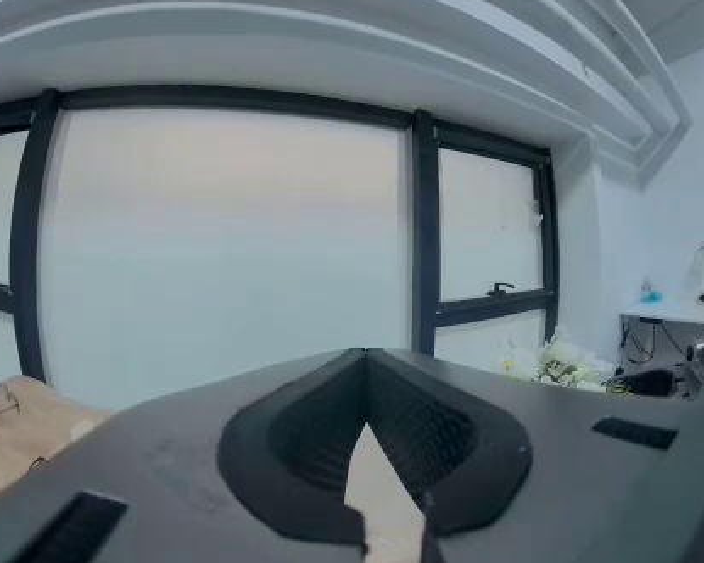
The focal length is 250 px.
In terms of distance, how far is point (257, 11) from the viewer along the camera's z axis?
48.3 centimetres

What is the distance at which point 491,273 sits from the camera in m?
1.160

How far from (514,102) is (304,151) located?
89.1cm

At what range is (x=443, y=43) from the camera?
2.204 ft

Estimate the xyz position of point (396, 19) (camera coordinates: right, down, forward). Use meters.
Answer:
(0.153, -0.899, 0.596)

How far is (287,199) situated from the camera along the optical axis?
89.6cm

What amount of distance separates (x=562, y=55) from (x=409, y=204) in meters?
1.049

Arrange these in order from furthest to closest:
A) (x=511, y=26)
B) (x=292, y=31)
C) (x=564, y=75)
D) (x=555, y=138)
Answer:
1. (x=555, y=138)
2. (x=564, y=75)
3. (x=511, y=26)
4. (x=292, y=31)

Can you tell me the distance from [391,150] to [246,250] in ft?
2.352

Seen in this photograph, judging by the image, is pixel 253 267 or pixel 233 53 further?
pixel 253 267

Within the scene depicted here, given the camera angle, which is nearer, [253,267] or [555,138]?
[253,267]

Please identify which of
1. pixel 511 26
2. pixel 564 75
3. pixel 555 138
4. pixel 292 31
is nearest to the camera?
pixel 292 31

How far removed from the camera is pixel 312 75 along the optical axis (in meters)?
0.697

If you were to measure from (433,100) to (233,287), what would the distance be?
41.54 inches

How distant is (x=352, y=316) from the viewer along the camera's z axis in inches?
39.86

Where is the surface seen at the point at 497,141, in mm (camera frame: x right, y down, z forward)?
(741, -675, 1047)

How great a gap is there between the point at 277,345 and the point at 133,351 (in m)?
0.554

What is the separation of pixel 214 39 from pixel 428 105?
830 mm

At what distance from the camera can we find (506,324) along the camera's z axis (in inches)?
47.82

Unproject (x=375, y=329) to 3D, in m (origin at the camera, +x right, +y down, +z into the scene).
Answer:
(0.095, 0.197, 1.047)

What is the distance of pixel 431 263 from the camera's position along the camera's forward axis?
100.9 centimetres

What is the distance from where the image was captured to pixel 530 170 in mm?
1184

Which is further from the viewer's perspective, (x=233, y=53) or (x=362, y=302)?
(x=362, y=302)
